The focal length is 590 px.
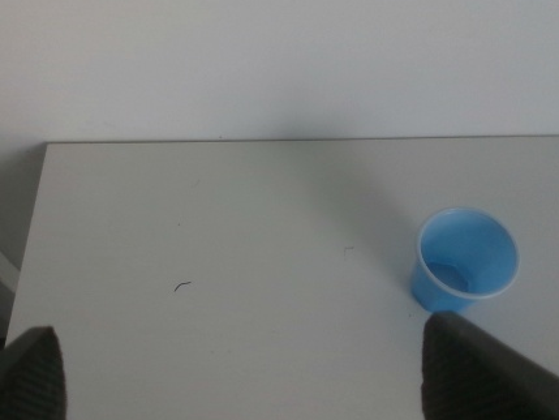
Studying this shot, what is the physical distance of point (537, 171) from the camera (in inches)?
22.16

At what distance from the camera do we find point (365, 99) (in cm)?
52.4

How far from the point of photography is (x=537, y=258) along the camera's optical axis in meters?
0.518

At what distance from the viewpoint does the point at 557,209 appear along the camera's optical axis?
21.38 inches

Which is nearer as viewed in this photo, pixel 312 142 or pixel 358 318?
pixel 358 318

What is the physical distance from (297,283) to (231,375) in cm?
9.5

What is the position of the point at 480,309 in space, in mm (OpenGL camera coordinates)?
(161, -81, -494)

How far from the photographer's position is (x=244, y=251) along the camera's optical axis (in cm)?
52.0

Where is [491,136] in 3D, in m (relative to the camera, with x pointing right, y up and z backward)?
(0.201, 0.070, -0.583)

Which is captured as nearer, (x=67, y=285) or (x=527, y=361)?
(x=527, y=361)

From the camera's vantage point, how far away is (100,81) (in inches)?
19.24

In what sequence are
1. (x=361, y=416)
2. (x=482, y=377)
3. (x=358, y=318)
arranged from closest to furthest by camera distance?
(x=482, y=377) < (x=361, y=416) < (x=358, y=318)

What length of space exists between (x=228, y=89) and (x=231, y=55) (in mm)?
43

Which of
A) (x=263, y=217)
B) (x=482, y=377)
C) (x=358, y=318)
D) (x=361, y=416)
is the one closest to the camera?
(x=482, y=377)

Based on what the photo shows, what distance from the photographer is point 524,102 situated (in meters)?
0.537

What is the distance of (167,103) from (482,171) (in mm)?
295

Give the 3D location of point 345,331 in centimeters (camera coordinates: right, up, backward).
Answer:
(5.3, -9.8, -48.4)

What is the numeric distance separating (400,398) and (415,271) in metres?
0.097

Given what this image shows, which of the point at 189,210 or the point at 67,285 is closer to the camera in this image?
the point at 67,285

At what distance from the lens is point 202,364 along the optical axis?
46.8 cm

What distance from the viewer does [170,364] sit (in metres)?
0.467

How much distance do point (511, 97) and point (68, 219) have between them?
408 mm

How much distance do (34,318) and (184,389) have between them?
14.4cm
